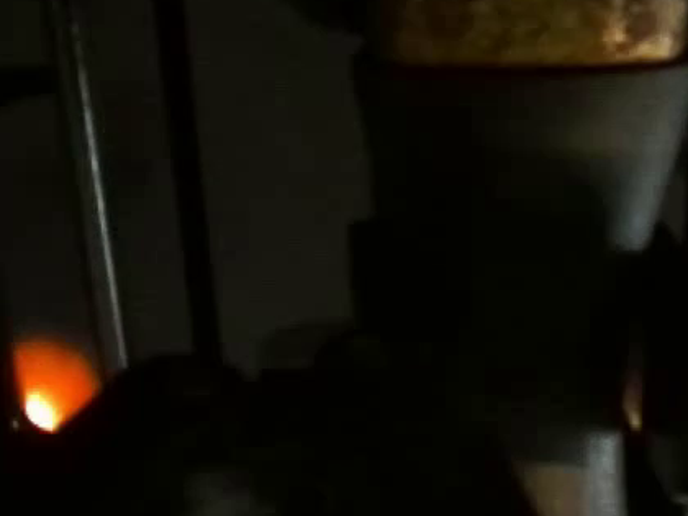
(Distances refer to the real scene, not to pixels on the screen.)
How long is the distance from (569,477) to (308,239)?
9.2cm

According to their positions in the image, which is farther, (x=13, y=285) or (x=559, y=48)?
(x=13, y=285)

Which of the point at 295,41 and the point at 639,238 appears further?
the point at 295,41

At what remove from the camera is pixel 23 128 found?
9.31 inches

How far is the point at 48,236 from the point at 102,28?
47 mm

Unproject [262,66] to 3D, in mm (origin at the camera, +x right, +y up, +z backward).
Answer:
(-16, 37, -227)

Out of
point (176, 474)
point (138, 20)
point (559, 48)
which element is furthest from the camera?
point (138, 20)

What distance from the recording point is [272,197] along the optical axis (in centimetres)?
23.9

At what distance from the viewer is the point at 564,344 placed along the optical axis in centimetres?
15.9

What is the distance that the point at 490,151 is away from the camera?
5.80 inches

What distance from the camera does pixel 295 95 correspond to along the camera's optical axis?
9.05 inches

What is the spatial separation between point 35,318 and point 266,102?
0.070m

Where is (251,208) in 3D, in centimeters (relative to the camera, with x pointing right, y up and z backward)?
(-1.9, 1.0, -24.0)

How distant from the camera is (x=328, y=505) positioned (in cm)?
12.3

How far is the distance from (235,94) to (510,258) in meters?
0.093

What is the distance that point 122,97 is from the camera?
231 mm

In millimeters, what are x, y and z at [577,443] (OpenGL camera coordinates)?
(31, -25, -165)

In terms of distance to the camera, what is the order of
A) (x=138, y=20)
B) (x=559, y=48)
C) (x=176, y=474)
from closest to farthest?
(x=176, y=474), (x=559, y=48), (x=138, y=20)

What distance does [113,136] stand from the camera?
234 millimetres

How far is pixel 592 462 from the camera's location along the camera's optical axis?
166 mm

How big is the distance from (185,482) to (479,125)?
0.197 ft

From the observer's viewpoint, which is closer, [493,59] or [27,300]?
[493,59]

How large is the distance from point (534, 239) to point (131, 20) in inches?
4.14
